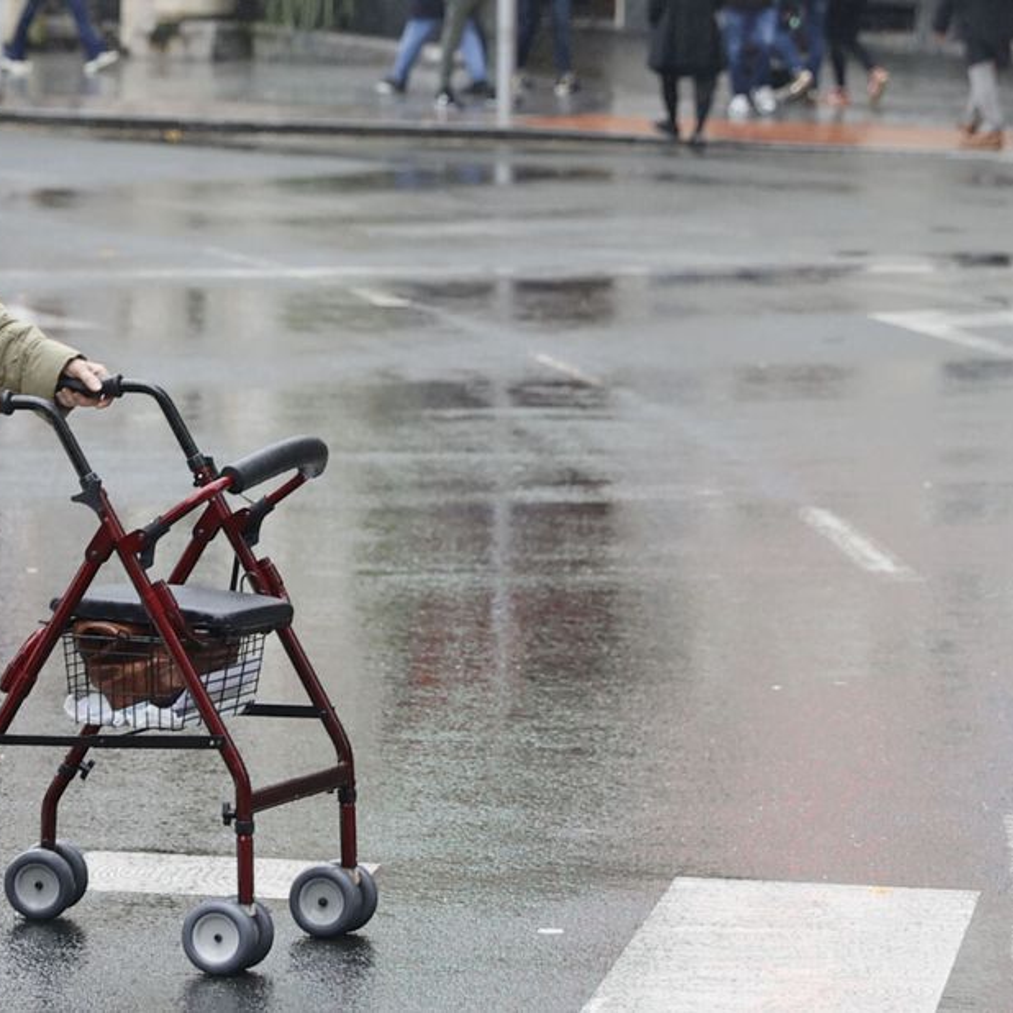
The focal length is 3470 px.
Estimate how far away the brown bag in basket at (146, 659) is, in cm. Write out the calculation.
Opposite edges: (76, 644), (238, 654)
Actual size ~ 29.0 cm
Size in pixels = sqrt((238 - 76)**2 + (654 - 644)**2) = 162 px
Distance from the camera = focal length * actual size / size in pixels = 3470 * 29.0 / 162 = 621.2 cm
